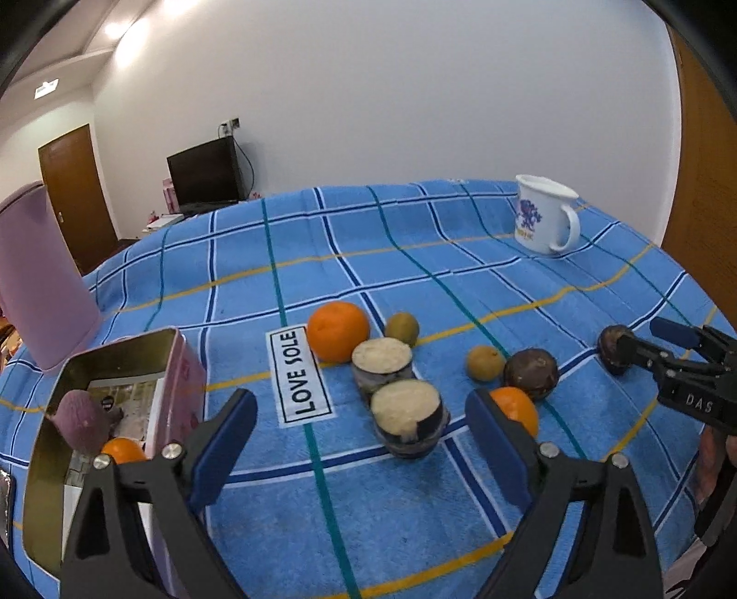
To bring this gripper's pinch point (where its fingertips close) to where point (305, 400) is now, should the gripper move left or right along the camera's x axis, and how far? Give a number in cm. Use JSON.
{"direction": "left", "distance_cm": 3.7}

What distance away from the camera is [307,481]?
13.6 centimetres

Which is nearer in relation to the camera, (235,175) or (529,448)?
(529,448)

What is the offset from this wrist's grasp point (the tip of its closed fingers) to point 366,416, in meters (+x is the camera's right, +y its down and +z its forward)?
(0.004, 0.029, 0.040)

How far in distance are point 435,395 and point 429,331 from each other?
98 millimetres

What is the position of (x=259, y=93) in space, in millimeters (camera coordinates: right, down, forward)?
(-591, -1299, 1190)

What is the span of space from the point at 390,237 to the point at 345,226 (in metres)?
0.062

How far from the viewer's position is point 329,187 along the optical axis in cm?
38.1

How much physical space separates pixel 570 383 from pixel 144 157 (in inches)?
127.96

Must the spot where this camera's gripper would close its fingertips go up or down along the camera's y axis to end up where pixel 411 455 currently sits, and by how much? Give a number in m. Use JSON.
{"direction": "down", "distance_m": 0.043}

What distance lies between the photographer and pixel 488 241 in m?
0.364

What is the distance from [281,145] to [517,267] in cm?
156.0

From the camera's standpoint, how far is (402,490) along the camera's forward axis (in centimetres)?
13.0

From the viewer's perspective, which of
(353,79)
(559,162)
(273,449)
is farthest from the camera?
(353,79)

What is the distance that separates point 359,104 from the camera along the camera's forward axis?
109.2 cm

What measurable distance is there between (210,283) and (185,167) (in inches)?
76.61

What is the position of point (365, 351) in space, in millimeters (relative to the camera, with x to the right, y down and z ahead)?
(3, 22, 171)

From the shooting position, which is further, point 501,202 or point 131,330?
point 501,202

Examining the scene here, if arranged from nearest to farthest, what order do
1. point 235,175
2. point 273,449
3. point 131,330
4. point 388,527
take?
point 388,527, point 273,449, point 131,330, point 235,175

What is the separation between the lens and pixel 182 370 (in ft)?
0.529

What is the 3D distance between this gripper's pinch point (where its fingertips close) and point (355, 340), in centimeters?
6.8

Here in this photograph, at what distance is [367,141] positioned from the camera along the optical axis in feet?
3.950

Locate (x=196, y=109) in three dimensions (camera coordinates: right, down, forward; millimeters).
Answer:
(-1180, -1484, 1364)

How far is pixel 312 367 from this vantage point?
0.205 metres

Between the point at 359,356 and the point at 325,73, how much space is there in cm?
152.3

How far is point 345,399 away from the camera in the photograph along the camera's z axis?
181mm

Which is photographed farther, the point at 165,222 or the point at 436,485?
the point at 165,222
